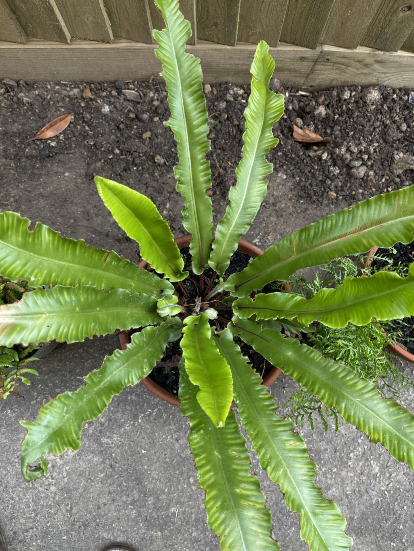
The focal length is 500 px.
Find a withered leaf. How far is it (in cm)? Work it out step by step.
Position in the image: (307, 135)
Edges: (292, 130), (329, 142)
Size in pixels = √((329 − 292)² + (142 − 130)²) = 39 px
True size ≈ 7.3 cm
Depth = focal length × true size ÷ size in pixels = 500 × 7.3 ÷ 39 = 93.6 cm
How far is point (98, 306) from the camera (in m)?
0.633
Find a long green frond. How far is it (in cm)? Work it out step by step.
Position in the image: (250, 161)
Edges: (222, 273), (268, 47)
Size in pixels = √((268 − 222)² + (273 − 47)²) = 231 px
True size ≈ 31.1 cm
Depth = focal length × true size ÷ size in pixels = 500 × 31.1 ÷ 231 = 67.3 cm
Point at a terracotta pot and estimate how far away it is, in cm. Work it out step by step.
Position in the image: (125, 335)
Edges: (162, 398), (240, 239)
Size in pixels = √((240 − 162)² + (398 − 239)²) = 177 px
True size ≈ 27.2 cm
Depth = focal length × true size ÷ size in pixels = 500 × 27.2 ÷ 177 = 76.8 cm
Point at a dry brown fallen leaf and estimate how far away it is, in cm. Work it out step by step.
Position in the image: (53, 128)
Edges: (29, 141), (71, 116)
Size in pixels = √((71 − 29)² + (141 − 116)²) = 49 px
True size ≈ 9.1 cm
Depth = focal length × true size ÷ size in pixels = 500 × 9.1 ÷ 49 = 92.9 cm
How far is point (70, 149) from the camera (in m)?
0.935
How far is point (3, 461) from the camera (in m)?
0.881
